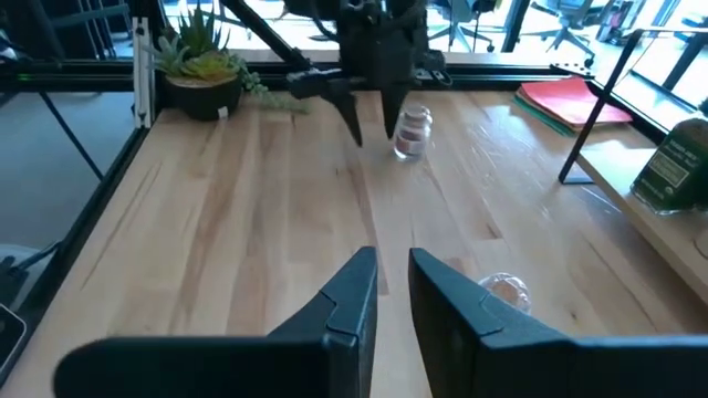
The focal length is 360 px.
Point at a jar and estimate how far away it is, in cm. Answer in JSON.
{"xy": [412, 133], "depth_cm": 43.9}
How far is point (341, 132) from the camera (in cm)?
50.4
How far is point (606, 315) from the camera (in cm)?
30.7
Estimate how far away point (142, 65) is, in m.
0.486
